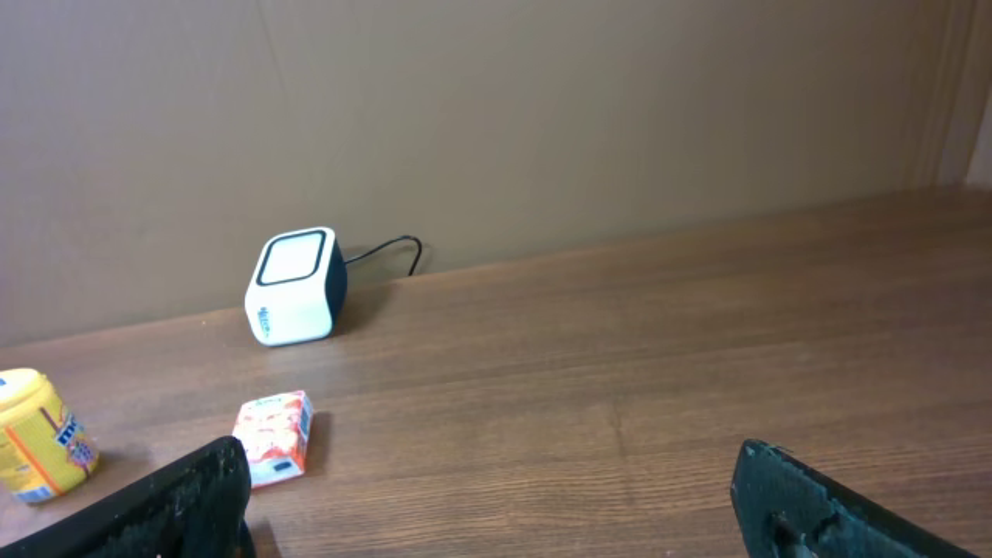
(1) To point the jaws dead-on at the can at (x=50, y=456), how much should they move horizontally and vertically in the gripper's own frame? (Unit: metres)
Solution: 0.335 left and 0.208 down
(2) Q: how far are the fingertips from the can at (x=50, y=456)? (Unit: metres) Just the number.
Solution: 0.448
